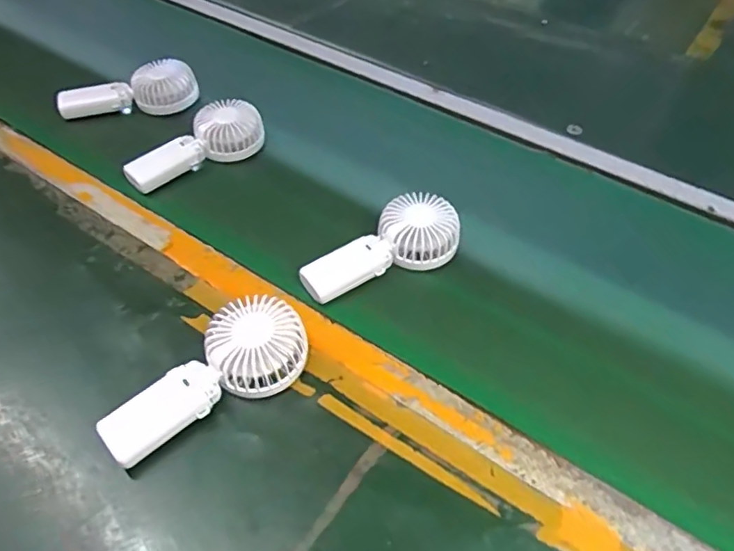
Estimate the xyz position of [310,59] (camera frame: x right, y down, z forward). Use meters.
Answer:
(-0.089, -0.340, 0.870)

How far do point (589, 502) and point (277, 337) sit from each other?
28.3cm

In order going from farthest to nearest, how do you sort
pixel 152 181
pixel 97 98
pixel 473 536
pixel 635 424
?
1. pixel 97 98
2. pixel 152 181
3. pixel 635 424
4. pixel 473 536

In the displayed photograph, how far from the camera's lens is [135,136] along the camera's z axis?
2.657 ft

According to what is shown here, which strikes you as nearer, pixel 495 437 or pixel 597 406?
pixel 495 437

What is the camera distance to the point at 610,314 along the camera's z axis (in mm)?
609

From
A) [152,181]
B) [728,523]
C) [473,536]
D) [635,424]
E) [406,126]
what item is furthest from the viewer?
[406,126]

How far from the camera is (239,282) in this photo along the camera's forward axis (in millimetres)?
562

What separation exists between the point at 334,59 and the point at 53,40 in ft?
1.62

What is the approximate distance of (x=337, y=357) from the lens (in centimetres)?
51.3

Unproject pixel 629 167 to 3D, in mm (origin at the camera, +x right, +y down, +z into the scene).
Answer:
(341, -141, 733)

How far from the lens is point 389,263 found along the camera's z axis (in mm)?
595

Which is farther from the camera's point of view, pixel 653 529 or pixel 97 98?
pixel 97 98

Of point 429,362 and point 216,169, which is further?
point 216,169

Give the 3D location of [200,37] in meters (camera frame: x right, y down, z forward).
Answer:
(-0.275, -0.392, 0.903)

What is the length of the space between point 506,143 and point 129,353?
0.54 metres

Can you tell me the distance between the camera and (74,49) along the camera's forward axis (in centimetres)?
94.9

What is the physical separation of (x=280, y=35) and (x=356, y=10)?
19.3 centimetres

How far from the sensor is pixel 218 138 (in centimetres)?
68.4

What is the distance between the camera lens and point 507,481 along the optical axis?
1.492 feet

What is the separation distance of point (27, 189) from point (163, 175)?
6.07 inches

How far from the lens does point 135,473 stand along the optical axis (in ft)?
1.44

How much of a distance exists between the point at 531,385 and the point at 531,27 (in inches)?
29.22
